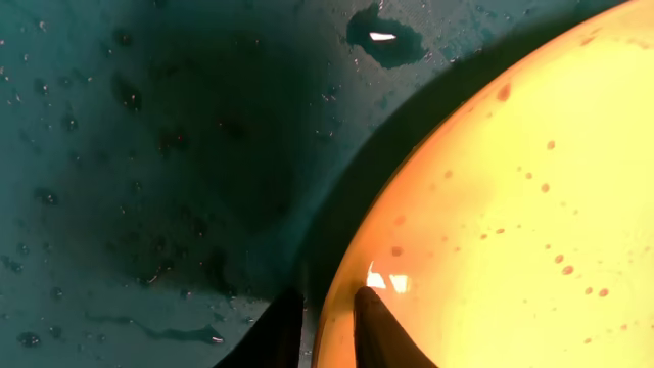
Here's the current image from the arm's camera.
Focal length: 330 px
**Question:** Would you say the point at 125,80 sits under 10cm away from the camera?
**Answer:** yes

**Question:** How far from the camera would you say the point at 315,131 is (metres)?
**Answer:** Roughly 0.084m from the viewpoint.

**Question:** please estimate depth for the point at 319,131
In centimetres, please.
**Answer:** Roughly 8.4cm from the viewpoint.

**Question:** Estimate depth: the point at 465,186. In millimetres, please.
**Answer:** The depth is 93mm.

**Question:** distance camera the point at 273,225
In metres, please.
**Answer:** 0.091m or so.

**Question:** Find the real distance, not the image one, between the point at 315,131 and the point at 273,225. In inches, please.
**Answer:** 1.1in or so.

